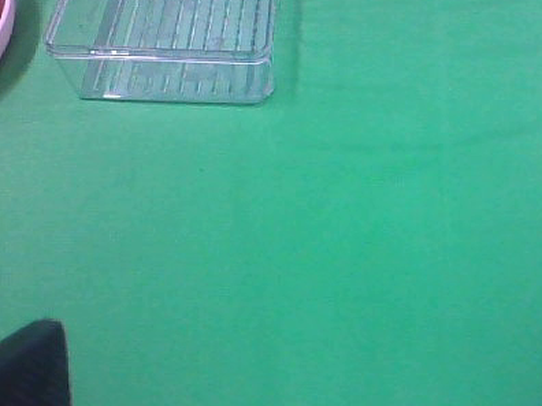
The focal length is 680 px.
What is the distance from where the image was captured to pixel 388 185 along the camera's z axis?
0.39m

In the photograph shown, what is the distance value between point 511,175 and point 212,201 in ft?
0.57

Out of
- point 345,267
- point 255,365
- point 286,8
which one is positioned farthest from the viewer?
point 286,8

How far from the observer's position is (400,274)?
14.12 inches

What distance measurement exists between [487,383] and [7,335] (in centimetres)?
23.7

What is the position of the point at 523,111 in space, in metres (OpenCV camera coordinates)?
(0.157, -0.057, 0.416)

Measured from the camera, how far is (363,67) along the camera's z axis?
0.45 metres

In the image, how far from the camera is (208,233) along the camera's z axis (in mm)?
380

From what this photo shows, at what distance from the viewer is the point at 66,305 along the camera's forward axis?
0.36 meters

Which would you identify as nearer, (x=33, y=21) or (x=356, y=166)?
(x=356, y=166)

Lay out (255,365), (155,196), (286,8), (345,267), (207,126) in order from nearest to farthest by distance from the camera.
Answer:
(255,365) < (345,267) < (155,196) < (207,126) < (286,8)

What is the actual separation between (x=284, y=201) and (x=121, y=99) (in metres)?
0.13

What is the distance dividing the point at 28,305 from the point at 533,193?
0.28m

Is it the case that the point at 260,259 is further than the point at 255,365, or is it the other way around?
the point at 260,259

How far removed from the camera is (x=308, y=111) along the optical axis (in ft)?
1.40

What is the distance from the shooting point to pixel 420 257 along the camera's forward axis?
36.3cm

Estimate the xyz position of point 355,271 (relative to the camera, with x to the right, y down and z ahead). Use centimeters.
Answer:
(4.5, 3.6, 36.2)

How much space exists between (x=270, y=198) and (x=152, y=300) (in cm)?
8.6

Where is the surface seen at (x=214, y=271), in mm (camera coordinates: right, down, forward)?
(-30, 36, 367)

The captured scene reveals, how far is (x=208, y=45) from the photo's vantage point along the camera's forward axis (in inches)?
18.27

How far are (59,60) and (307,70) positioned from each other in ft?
0.50

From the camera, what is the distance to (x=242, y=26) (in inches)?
18.59

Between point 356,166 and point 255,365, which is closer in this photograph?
point 255,365
